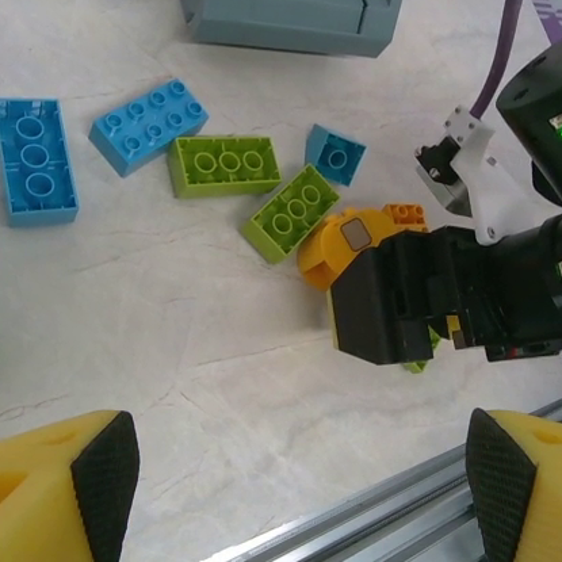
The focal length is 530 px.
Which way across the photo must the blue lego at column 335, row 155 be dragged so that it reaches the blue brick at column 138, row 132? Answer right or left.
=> Left
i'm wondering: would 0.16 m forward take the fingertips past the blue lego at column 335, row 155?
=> Nope
